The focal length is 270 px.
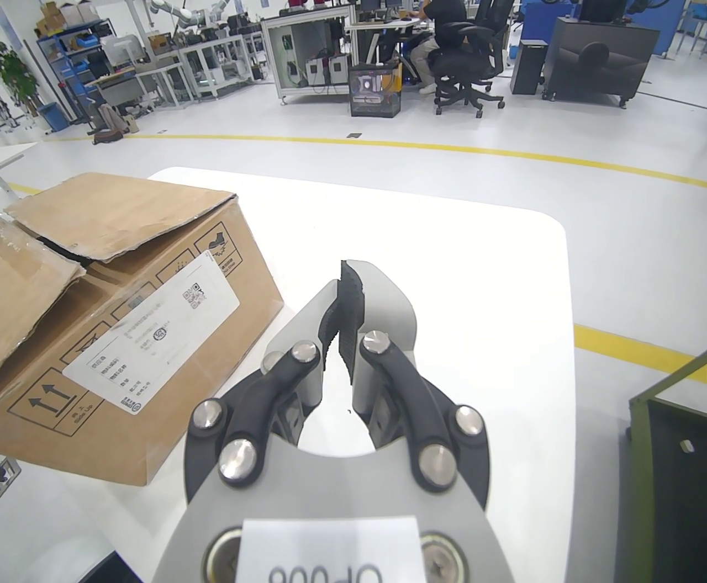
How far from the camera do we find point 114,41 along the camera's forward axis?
3772mm

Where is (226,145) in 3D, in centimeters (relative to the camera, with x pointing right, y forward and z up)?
(-118.0, 261.3, 135.1)

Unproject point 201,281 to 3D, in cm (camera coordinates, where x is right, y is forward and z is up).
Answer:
(-12.2, 22.4, -0.1)

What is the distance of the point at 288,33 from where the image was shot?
9.288ft

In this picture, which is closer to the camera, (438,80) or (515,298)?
(515,298)

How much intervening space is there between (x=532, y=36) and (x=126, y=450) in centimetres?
439.1

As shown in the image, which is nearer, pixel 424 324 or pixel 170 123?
pixel 424 324

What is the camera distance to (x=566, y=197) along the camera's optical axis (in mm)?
1414

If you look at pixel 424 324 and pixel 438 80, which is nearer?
pixel 424 324

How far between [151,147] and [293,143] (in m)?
1.845

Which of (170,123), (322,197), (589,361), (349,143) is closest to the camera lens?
(322,197)

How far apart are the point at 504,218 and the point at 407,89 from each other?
138.00 inches

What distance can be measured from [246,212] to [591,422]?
1073mm

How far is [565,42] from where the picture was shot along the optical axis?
2109 millimetres

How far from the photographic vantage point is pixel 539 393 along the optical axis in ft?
0.778

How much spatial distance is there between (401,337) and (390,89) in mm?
2982

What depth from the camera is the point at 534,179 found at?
157.1cm

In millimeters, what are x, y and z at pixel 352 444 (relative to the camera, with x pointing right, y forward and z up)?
(7, 236, -149)

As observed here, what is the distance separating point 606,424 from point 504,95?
3.195m

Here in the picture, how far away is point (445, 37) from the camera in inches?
95.02

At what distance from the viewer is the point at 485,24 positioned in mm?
2042

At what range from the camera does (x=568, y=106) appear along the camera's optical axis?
2.337 meters

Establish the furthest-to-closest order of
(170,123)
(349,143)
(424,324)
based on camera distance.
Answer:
(170,123), (349,143), (424,324)
